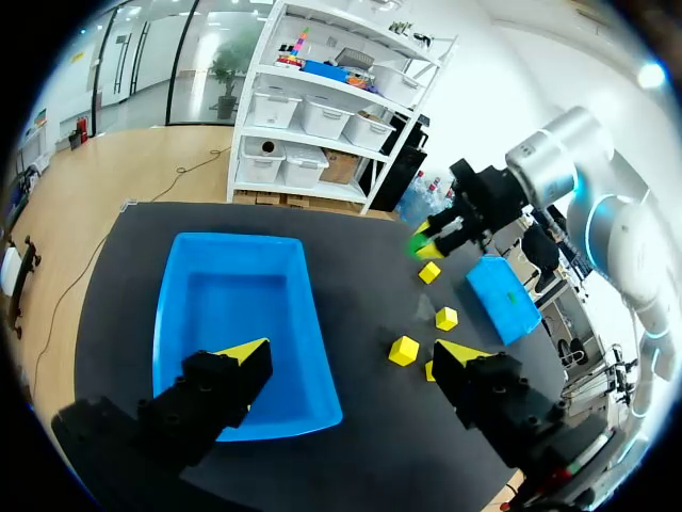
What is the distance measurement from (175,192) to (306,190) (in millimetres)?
1037

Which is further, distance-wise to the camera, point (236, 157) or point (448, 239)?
point (236, 157)

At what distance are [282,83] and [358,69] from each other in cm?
57.2

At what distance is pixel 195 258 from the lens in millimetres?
248

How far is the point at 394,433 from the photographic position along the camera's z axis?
0.751ft

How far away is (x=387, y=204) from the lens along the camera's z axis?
2.074 m

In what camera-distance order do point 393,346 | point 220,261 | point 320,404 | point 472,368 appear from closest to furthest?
point 472,368 < point 320,404 < point 220,261 < point 393,346

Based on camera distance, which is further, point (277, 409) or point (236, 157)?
point (236, 157)

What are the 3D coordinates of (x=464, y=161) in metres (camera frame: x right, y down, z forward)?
(0.153, -0.134, 0.255)

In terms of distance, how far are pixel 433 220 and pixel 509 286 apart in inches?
16.43

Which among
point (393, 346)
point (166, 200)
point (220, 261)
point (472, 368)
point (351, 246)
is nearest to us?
point (472, 368)

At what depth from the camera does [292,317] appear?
11.09 inches

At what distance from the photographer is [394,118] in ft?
5.257

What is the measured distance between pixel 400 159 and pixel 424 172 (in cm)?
62.8

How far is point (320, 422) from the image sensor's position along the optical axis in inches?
6.20

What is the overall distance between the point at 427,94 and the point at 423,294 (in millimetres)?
1456

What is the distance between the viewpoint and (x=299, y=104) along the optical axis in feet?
4.182

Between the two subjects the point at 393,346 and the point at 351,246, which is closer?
the point at 393,346

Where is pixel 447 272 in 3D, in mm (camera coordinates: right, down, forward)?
(237, 29, 520)

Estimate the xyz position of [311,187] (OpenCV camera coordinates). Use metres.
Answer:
(-0.292, -0.544, 1.581)

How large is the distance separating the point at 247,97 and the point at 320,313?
4.228ft

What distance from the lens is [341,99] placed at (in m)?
1.467

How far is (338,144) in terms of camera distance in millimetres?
1347
